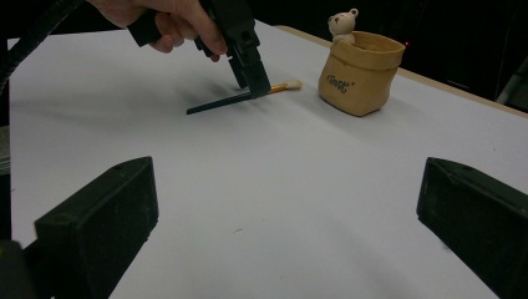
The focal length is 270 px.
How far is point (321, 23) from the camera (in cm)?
154.2
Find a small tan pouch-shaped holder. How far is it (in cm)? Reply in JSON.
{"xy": [360, 69], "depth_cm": 28.6}
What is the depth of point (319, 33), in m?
1.577
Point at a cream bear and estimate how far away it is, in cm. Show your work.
Location: (341, 21)
Edge pixels: (329, 24), (354, 26)
Size in the image = √((354 - 329)² + (26 - 24)²) = 25 px
Real size ≈ 2.6 cm
Depth = focal length · real size / size in the image = 270 · 2.6 / 25 = 28.1 cm
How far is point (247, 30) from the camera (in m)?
0.253
